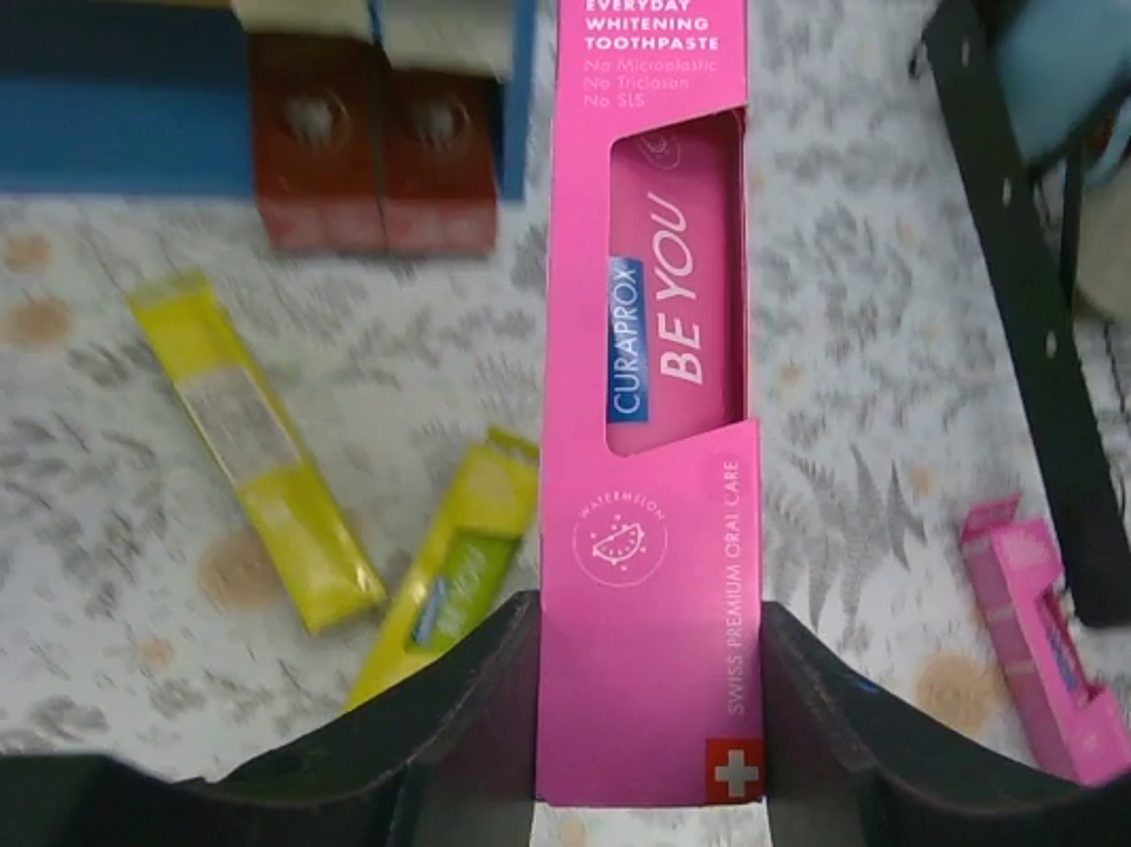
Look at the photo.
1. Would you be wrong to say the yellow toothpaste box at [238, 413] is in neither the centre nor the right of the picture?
no
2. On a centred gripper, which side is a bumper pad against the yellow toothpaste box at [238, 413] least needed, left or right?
right
